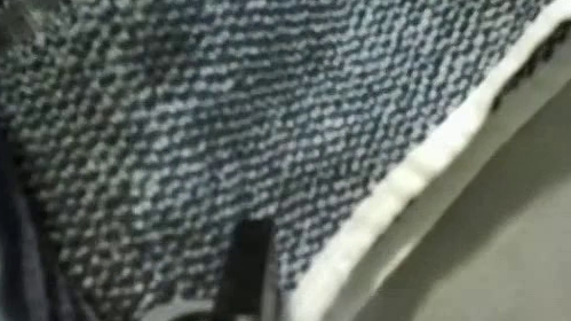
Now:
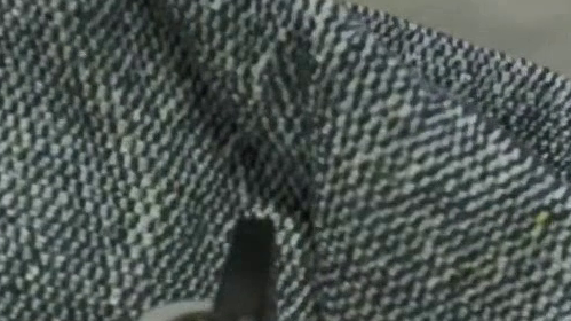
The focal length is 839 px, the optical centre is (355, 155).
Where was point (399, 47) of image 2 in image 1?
out of view
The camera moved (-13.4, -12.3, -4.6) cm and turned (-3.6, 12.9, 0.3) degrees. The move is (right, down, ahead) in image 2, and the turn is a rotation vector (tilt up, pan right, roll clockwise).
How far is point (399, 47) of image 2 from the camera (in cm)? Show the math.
In image 1: out of view, so can't triangulate
Estimated depth ~ 23.2 cm
